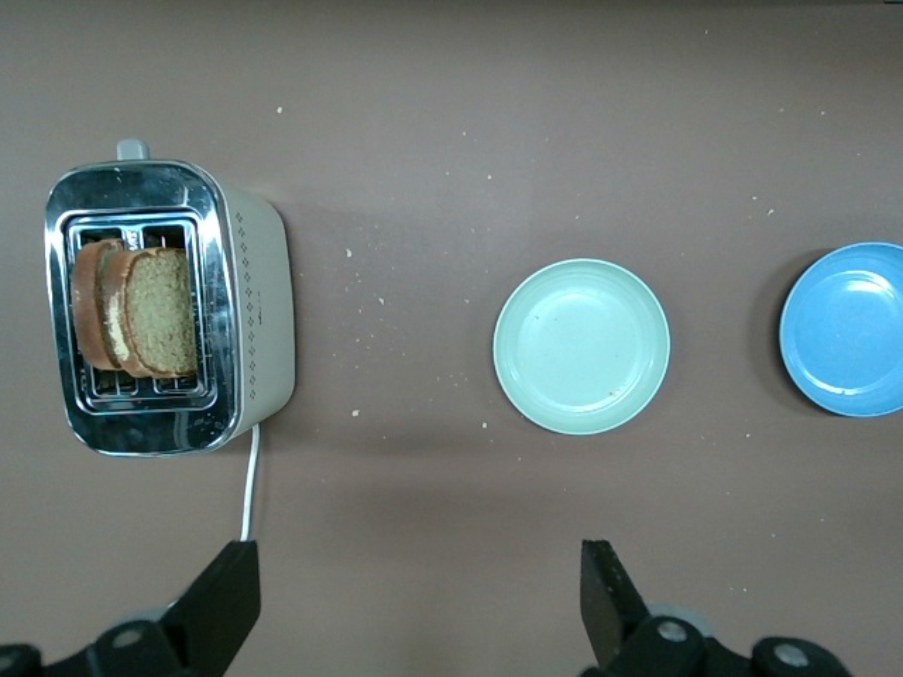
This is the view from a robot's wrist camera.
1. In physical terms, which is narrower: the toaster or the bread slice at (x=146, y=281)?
The bread slice.
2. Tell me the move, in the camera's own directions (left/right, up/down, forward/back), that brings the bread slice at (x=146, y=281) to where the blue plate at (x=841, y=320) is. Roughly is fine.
Right: 69 centimetres, down: 2 centimetres, forward: 20 centimetres.
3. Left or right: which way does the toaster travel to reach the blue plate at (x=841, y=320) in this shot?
Right.
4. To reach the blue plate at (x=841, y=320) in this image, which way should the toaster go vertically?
Down.
